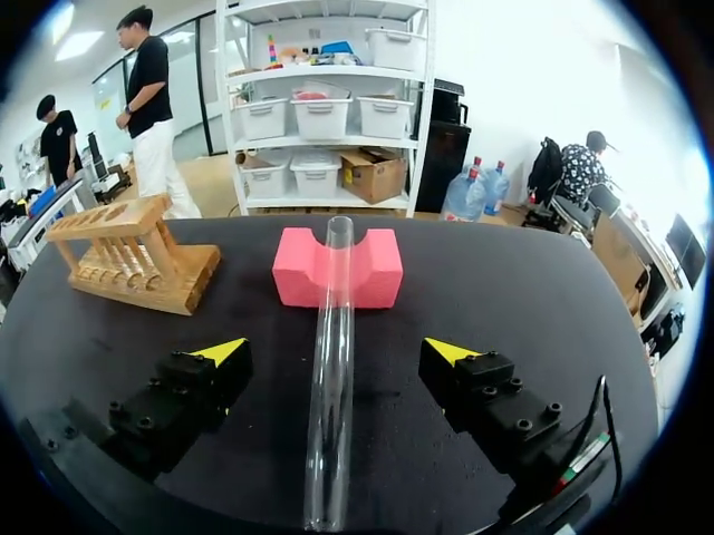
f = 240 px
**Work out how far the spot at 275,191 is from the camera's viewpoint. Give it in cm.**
143.1

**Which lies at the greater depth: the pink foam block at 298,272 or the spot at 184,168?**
spot at 184,168

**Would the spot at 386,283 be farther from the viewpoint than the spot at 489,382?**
Yes.

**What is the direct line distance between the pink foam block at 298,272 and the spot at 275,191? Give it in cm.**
142.5

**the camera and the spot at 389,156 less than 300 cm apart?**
Yes.

